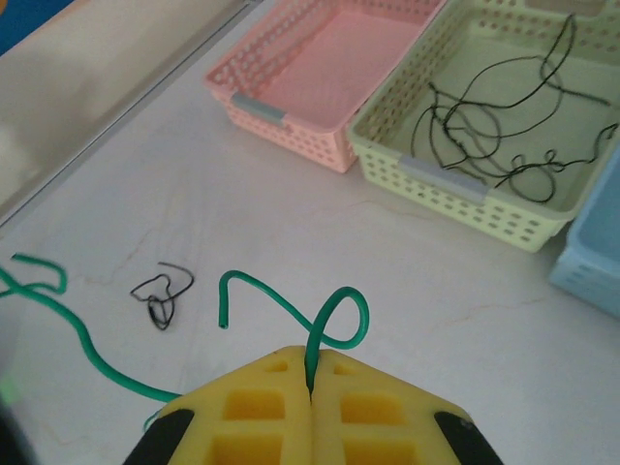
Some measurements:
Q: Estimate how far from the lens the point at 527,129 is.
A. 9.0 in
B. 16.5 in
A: B
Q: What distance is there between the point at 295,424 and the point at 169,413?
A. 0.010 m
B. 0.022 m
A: B
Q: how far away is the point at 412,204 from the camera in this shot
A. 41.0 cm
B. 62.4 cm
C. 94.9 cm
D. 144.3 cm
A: A
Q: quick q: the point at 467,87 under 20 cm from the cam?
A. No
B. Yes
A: A
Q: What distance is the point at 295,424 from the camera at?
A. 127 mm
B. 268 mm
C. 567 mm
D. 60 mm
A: D
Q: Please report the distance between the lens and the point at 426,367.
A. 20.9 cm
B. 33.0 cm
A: B
